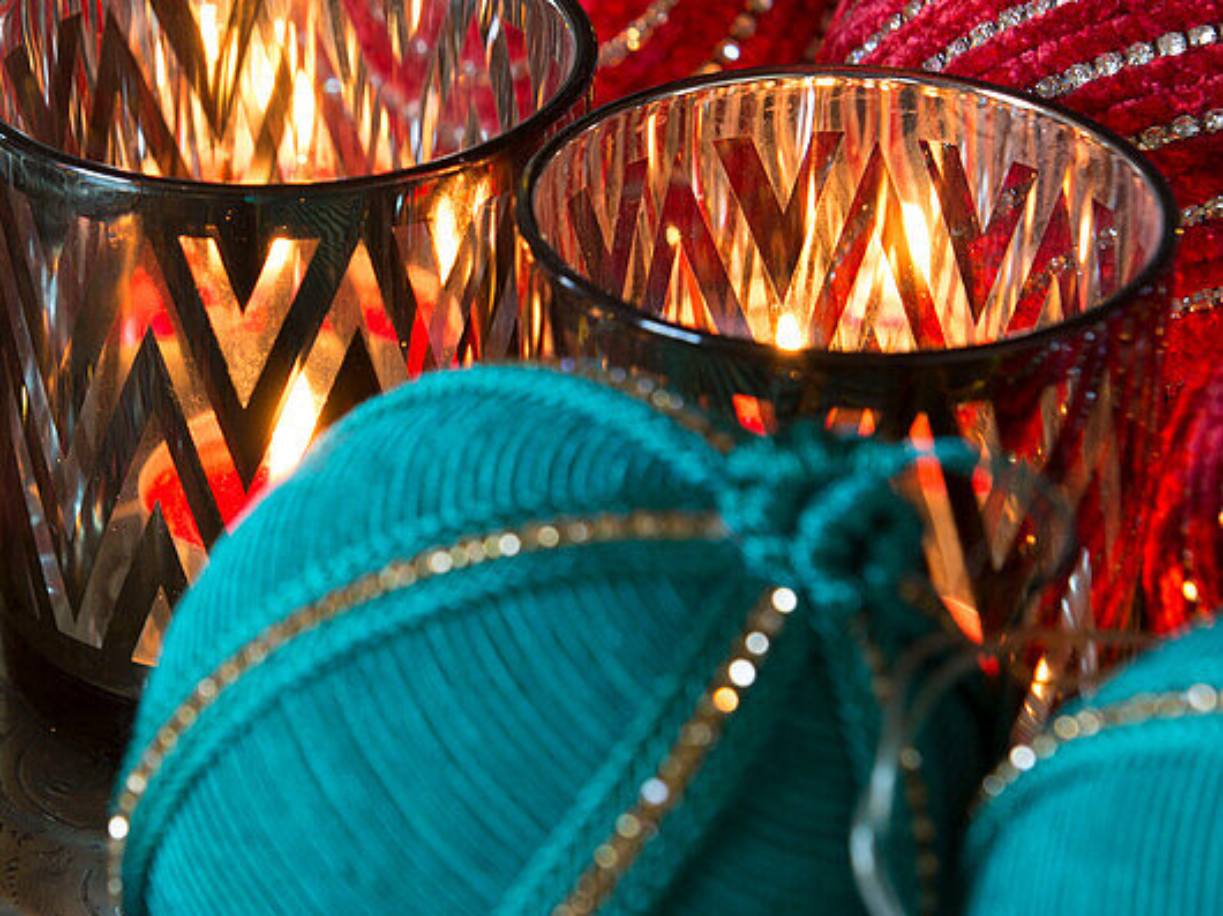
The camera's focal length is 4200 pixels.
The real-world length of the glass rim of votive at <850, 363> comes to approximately 65mm.
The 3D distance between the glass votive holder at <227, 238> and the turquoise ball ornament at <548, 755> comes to 86mm.
